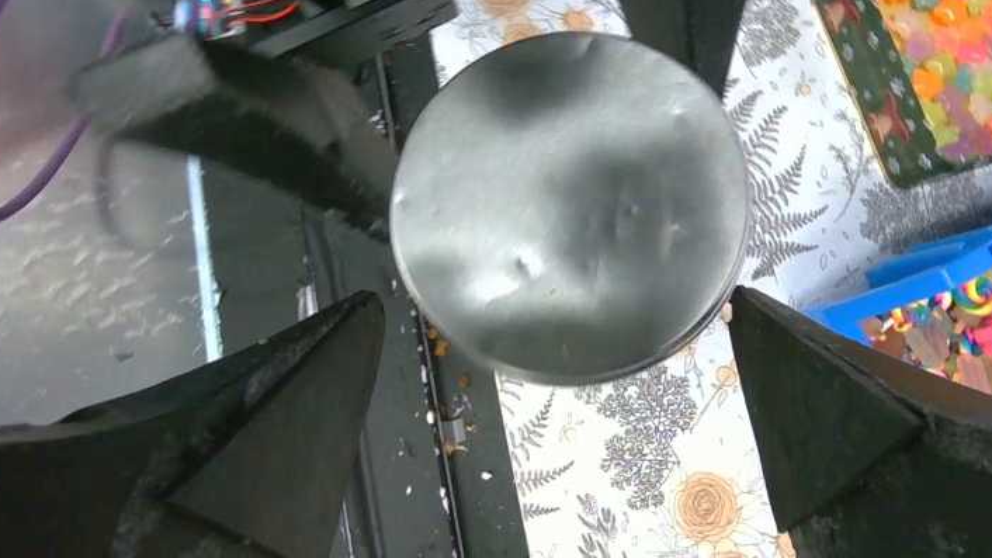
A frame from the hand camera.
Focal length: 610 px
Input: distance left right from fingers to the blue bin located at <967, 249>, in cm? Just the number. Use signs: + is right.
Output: 19.4
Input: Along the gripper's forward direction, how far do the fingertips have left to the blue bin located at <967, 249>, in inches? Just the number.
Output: 3.7
